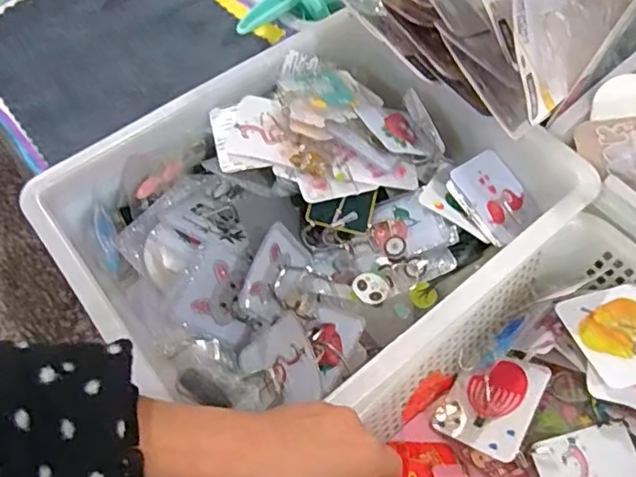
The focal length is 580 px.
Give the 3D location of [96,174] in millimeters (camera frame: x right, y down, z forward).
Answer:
(-201, -58, 520)

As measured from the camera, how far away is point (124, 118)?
1.758 feet

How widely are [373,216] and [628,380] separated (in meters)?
0.24

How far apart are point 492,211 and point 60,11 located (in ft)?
1.66

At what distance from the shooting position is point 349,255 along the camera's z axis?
532mm

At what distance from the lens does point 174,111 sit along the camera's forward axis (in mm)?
536

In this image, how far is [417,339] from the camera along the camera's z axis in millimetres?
428

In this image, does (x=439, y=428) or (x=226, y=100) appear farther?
(x=226, y=100)

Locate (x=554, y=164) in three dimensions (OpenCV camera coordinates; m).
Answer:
(0.214, -0.067, 0.526)

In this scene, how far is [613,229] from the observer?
0.49m

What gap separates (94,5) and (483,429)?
1.921ft

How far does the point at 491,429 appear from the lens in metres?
0.47

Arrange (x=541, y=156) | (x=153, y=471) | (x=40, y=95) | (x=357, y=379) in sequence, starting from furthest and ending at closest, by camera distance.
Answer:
(x=40, y=95), (x=541, y=156), (x=357, y=379), (x=153, y=471)

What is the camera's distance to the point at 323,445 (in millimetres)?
329

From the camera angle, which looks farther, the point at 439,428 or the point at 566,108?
the point at 566,108

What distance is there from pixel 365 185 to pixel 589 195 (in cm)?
19.3

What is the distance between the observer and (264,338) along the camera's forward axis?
1.521 ft

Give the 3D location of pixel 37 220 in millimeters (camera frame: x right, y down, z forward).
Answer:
(-231, -15, 474)

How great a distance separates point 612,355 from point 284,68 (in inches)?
15.45

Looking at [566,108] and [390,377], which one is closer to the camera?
[390,377]

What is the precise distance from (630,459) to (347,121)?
364mm

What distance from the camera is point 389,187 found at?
54.4 centimetres

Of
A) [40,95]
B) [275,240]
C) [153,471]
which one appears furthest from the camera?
[40,95]
